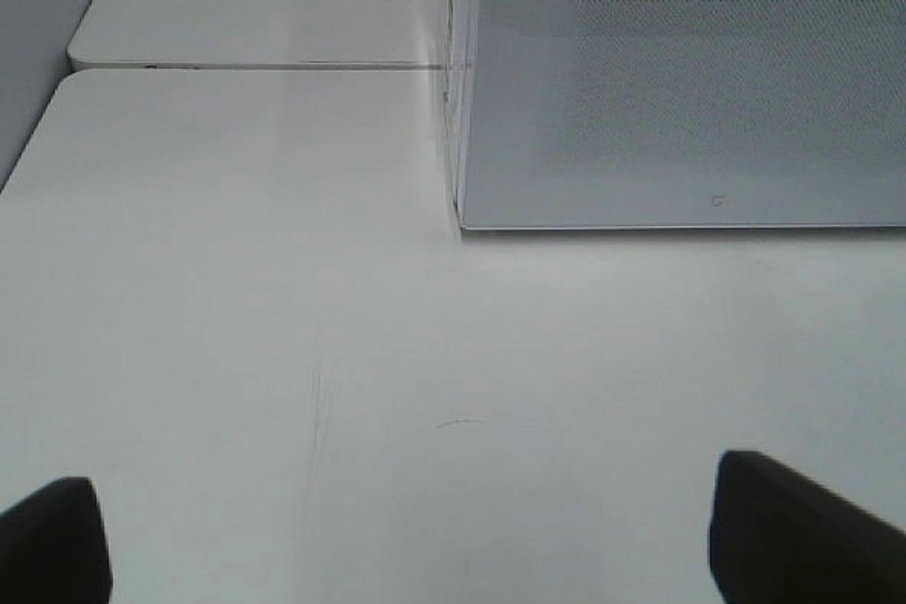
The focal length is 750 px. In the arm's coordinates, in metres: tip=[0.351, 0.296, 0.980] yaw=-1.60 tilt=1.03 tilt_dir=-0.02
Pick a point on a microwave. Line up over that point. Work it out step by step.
Microwave: at (677, 109)
Where the gripper would land: below the picture
Error right in the picture ~ 0.165 m
Error up in the picture ~ 0.350 m
Picture right, in the arm's axes = (cos(yaw), sin(yaw)) = (cos(-1.60), sin(-1.60)) = (-0.029, -1.000)
Picture up, in the arm's axes = (-sin(yaw), cos(yaw)) = (1.000, -0.029)
Move = error right * picture right + error up * picture up = 0.165 * (-0.029, -1.000) + 0.350 * (1.000, -0.029) = (0.345, -0.175) m
Target = tip + move = (0.351, 0.296) + (0.345, -0.175) = (0.696, 0.121) m
Length of the move = sqrt(0.345**2 + (-0.175)**2) = 0.387 m
Lined up already (within 0.02 m)? 0.387 >= 0.02, so no
